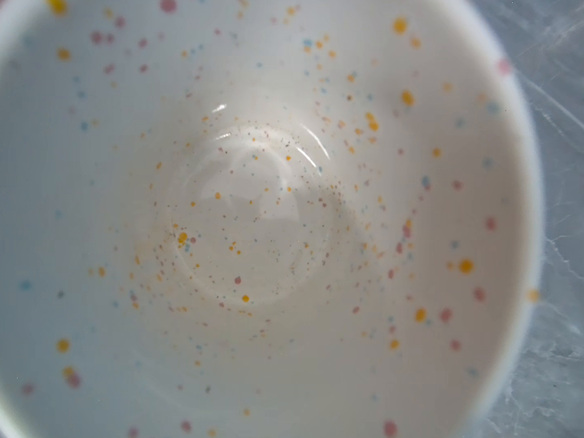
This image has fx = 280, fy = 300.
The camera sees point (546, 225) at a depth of 261 millimetres.
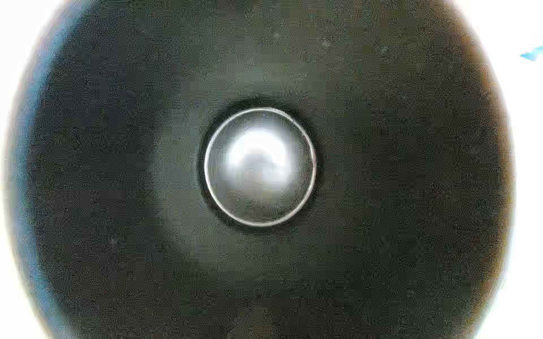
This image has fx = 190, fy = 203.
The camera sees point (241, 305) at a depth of 101 millimetres.
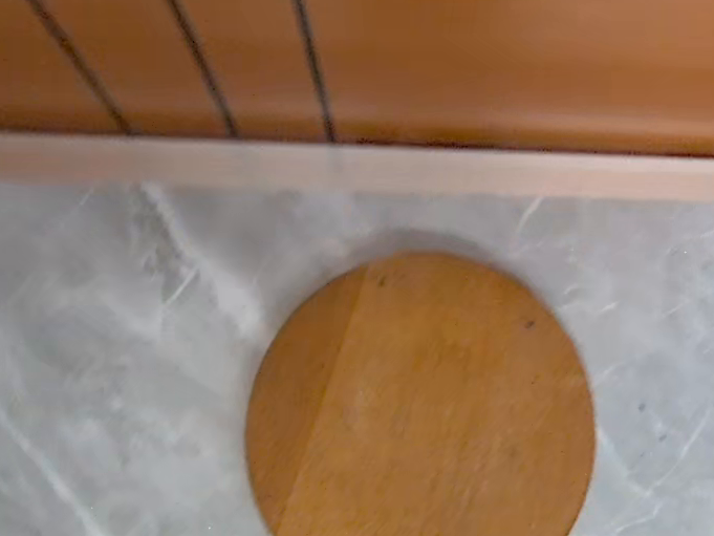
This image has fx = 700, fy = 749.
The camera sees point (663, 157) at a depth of 273 millimetres.
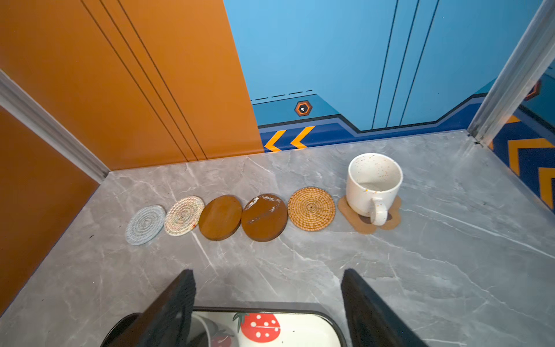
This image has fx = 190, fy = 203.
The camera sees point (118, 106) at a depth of 544 millimetres.
